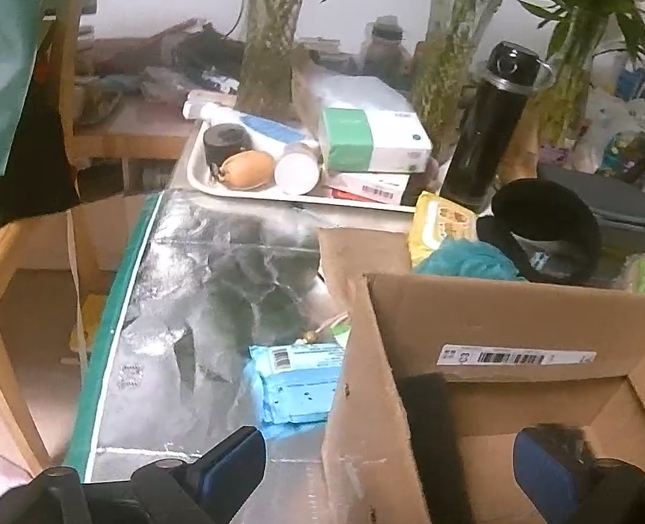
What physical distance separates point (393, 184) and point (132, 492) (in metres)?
0.572

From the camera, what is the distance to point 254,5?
2.064 feet

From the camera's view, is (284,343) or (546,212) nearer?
(284,343)

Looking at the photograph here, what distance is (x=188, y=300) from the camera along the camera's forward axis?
469mm

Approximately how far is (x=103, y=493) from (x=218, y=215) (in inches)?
20.11

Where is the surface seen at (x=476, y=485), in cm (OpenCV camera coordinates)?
(11.6, 17.0, 34.3)

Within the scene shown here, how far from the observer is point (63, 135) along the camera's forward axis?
73.1 cm

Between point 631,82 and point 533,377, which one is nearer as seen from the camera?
point 533,377

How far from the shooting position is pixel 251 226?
22.46 inches

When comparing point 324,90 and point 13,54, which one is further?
point 324,90

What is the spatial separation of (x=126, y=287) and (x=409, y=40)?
36.23 inches

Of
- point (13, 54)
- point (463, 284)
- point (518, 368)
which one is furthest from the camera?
point (13, 54)

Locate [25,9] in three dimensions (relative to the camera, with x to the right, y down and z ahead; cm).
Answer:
(-39.6, -33.8, 51.1)

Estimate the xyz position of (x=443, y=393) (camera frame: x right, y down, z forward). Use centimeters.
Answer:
(7.5, 8.1, 29.9)

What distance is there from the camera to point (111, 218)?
98.6 cm

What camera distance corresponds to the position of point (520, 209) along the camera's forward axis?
57.2 cm

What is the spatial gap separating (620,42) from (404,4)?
586 mm

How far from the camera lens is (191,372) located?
1.322 feet

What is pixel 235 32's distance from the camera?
3.722 feet

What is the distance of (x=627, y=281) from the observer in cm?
58.3

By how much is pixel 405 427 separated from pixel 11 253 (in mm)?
562

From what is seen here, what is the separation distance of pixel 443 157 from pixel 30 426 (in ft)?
2.398

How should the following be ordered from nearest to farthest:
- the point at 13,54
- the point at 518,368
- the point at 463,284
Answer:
the point at 463,284 < the point at 518,368 < the point at 13,54
